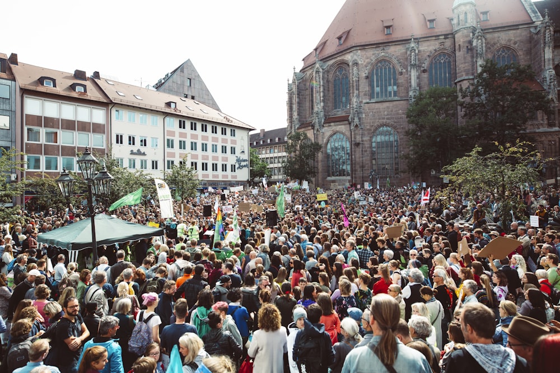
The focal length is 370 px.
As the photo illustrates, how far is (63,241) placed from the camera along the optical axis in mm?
10453

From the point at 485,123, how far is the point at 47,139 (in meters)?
40.2

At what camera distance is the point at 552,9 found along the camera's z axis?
49469 millimetres

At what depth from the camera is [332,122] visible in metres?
48.0

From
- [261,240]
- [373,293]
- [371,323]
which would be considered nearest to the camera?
[371,323]

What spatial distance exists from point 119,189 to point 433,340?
24.7m

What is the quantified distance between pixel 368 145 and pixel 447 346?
43713 mm

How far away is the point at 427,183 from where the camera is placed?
42219 mm

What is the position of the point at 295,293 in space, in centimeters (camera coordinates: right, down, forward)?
(24, 161, 564)

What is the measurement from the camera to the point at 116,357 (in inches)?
159

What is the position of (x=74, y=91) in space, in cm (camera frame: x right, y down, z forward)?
(-1995, -925, 3638)

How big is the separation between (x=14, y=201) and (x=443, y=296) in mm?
34557

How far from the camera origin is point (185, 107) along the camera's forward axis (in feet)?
156

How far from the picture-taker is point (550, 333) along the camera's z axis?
2.91 metres

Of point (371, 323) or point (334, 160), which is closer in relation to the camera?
point (371, 323)

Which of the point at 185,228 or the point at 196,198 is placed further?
the point at 196,198

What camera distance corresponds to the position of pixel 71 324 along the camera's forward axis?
451 centimetres

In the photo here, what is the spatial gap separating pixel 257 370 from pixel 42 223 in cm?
1516

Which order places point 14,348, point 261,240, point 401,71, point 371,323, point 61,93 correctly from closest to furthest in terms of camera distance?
1. point 371,323
2. point 14,348
3. point 261,240
4. point 61,93
5. point 401,71

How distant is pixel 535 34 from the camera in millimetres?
39625

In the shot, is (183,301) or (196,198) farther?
(196,198)

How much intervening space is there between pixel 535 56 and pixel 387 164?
18.8 meters

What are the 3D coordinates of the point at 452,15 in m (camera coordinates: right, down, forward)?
(21.15, -20.91, 45.81)
